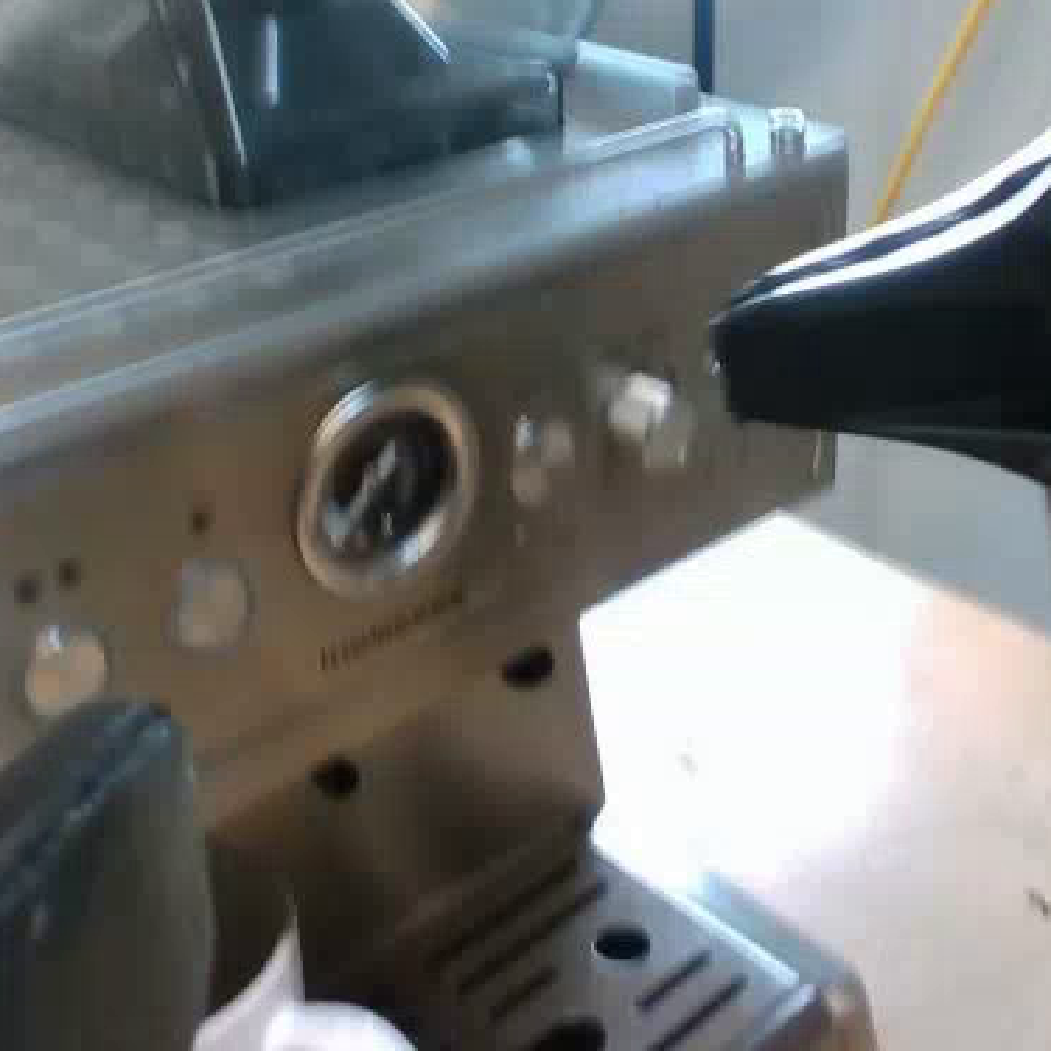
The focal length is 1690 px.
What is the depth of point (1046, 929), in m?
0.64
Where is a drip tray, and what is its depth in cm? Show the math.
Pixel: (581, 959)
Opposite edges: (402, 947), (805, 947)
Size in the image = 805 - 402 = 403 px
Real size ≈ 13.0 cm
Distance = focal length × real size / size in the image = 1690 × 13.0 / 403 = 54.5 cm
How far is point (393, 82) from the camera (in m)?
0.41
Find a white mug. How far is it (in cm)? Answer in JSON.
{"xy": [259, 982], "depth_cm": 40.7}
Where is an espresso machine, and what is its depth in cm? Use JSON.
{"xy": [228, 357], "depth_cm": 31.4}
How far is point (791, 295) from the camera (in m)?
0.29
